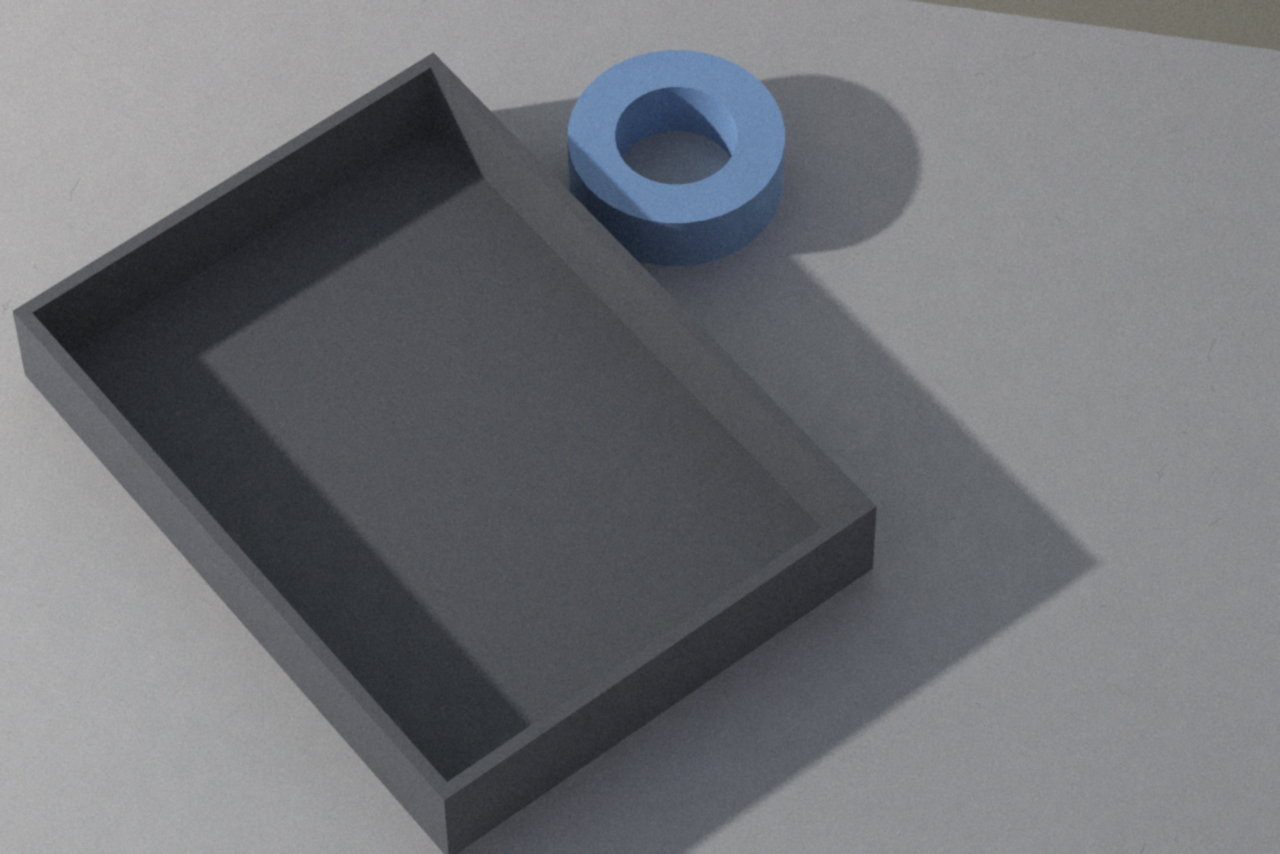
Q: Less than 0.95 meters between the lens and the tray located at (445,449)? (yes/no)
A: no
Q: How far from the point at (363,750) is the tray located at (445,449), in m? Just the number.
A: 0.09
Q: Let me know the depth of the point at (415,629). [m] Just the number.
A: 1.21
